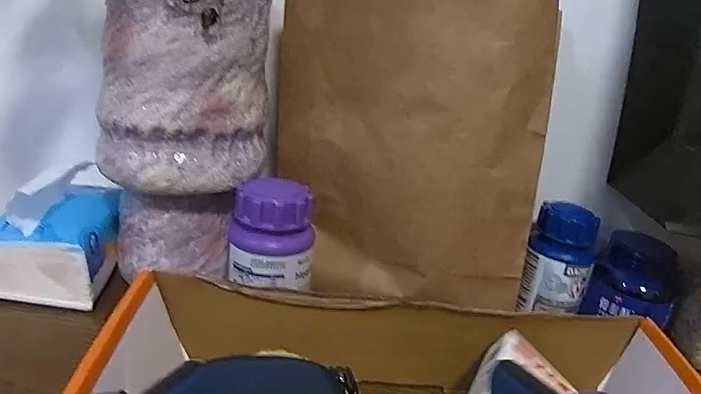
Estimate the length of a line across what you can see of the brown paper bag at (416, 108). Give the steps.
True size ≈ 20.2 cm
Endpoints: (278, 95), (546, 122)
Size in the image = √((546 − 278)² + (122 − 95)²) = 269 px
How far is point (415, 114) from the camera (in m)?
0.36
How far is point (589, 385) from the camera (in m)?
0.34
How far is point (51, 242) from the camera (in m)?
0.34
